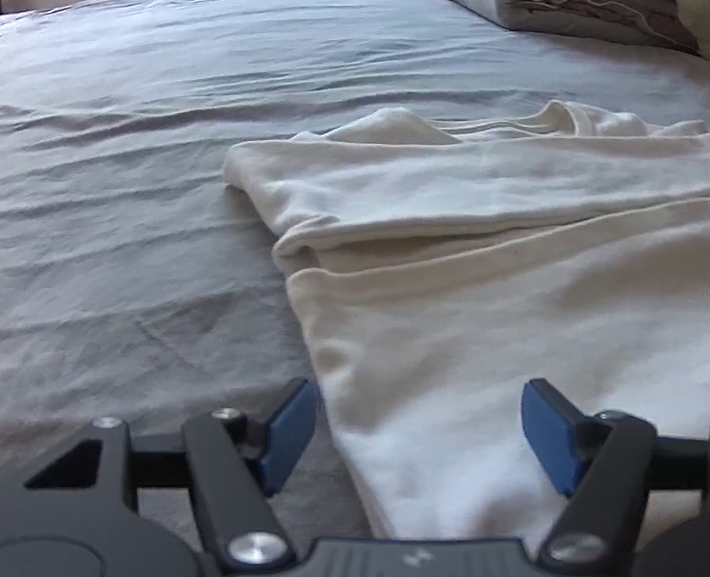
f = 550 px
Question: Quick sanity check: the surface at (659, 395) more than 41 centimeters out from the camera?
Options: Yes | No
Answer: No

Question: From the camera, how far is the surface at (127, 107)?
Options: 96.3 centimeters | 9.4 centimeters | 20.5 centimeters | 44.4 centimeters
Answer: 44.4 centimeters

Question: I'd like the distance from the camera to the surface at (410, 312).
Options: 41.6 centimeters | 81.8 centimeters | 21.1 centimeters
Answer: 21.1 centimeters

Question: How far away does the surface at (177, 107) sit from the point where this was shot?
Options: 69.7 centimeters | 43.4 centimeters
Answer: 43.4 centimeters

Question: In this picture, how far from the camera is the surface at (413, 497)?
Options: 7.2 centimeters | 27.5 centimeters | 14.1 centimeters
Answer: 14.1 centimeters

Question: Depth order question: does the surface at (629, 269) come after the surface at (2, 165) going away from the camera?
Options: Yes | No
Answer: No

